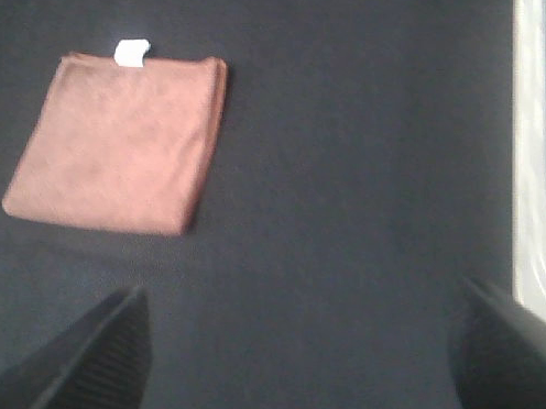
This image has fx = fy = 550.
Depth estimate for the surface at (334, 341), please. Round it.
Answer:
41 centimetres
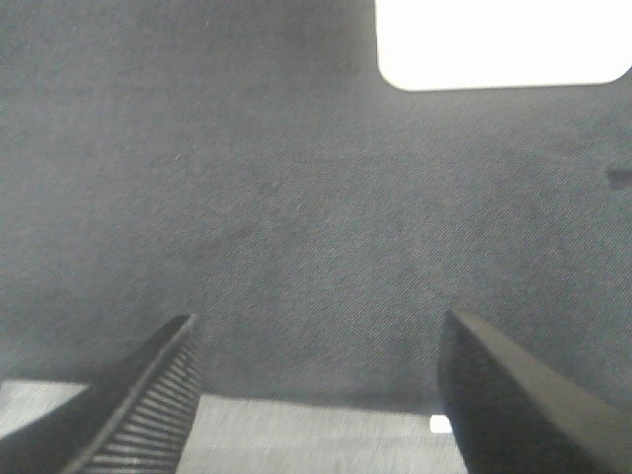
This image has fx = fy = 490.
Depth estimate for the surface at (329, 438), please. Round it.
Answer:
33 centimetres
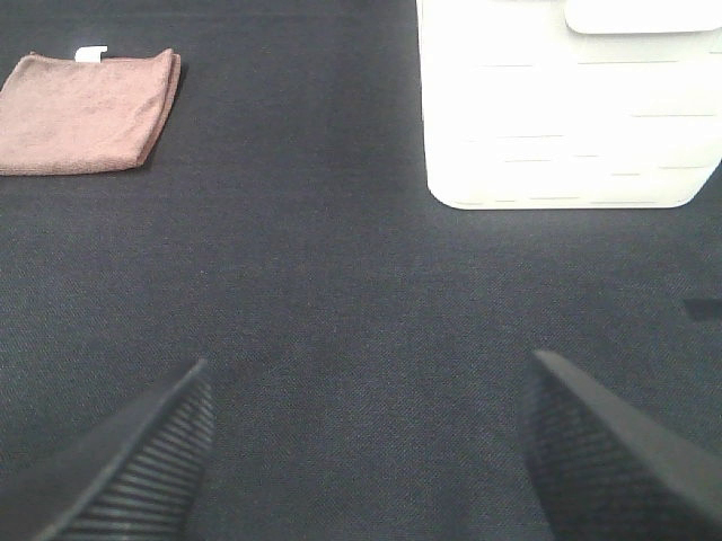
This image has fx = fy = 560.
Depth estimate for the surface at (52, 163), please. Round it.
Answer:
51 centimetres
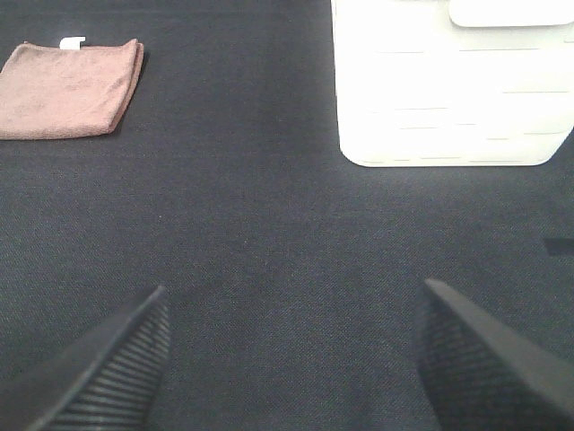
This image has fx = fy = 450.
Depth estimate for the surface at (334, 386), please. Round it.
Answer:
34 centimetres
